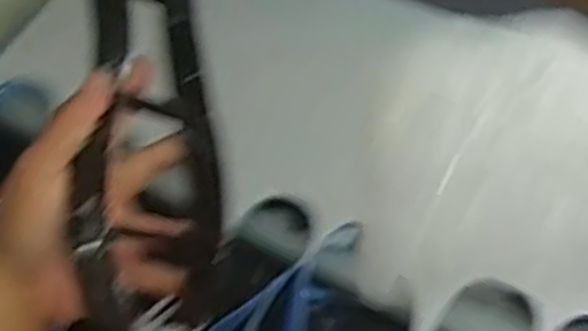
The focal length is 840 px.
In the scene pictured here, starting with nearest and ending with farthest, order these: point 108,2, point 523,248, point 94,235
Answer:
point 523,248 → point 94,235 → point 108,2

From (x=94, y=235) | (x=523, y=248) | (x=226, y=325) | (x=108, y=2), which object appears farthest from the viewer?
(x=226, y=325)

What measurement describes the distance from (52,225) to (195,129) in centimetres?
12.6

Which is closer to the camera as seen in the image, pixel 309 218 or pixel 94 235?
pixel 94 235

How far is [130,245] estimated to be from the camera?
494mm

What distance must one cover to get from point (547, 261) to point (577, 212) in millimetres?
26

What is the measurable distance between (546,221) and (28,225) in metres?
0.248

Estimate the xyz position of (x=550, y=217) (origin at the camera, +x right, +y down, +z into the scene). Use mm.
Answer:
(116, 24, 379)

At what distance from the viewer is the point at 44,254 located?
424 millimetres

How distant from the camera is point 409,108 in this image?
1.309ft

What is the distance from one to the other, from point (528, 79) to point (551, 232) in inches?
2.81

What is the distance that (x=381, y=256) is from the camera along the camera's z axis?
40.0 cm

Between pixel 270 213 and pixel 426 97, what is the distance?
0.290 metres

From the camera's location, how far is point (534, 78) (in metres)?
0.391

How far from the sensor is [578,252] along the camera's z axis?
1.227 ft

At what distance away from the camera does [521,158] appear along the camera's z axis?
38.6 cm

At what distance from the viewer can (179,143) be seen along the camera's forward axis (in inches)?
20.82

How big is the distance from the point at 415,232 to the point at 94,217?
0.522ft

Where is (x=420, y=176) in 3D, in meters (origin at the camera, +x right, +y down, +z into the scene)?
(0.060, 0.005, 0.397)

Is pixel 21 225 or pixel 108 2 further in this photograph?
pixel 108 2

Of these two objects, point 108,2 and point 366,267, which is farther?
point 108,2

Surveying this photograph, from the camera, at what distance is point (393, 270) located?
398mm

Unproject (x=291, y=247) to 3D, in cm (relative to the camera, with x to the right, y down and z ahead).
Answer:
(-0.2, 6.4, 66.0)
